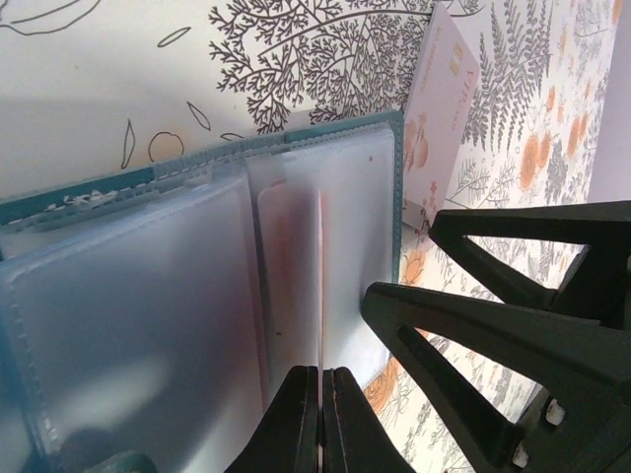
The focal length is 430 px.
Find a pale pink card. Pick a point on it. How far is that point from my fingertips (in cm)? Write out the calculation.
Where the fingertips would meet: pixel (321, 389), depth ≈ 9.5 cm
Pale pink card: pixel (446, 74), depth ≈ 18.0 cm
Ahead = object depth - fingertip depth = 18.0 - 9.5 = 8.5 cm
Right of the fingertips ≈ 5.4 cm
Down from the fingertips ≈ -10.3 cm
Distance = √(ahead² + right² + down²) = √(8.5² + 5.4² + (-10.3)²) = 14.4 cm
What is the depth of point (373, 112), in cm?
14.8
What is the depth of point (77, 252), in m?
0.073
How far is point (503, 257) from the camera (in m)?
0.311
